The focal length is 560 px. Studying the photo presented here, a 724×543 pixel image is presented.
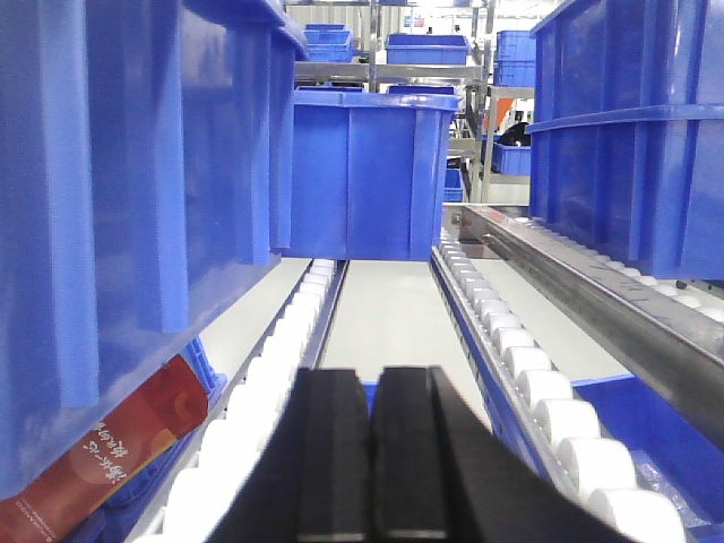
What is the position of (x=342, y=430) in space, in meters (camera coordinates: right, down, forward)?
(-0.003, 0.028, 0.090)

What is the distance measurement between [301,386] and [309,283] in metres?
0.410

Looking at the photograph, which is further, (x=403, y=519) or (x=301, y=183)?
(x=301, y=183)

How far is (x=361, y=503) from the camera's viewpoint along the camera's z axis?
73 mm

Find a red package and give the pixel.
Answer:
(103, 464)

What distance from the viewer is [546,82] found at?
846mm

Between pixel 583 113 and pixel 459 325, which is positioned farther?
pixel 583 113

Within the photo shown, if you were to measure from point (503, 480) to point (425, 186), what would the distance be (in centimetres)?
52.1

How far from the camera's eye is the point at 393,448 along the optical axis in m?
0.085

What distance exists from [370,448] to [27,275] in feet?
0.425

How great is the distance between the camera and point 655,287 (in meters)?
0.528

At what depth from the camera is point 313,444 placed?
0.284ft

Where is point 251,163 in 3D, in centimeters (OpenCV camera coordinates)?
(-7.2, -5.9, 36.4)

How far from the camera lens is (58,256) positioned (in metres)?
0.168

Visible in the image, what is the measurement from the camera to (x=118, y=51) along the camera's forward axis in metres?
0.200

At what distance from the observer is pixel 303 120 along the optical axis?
0.565 m

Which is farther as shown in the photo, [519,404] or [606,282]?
[606,282]

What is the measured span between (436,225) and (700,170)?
26.0 cm
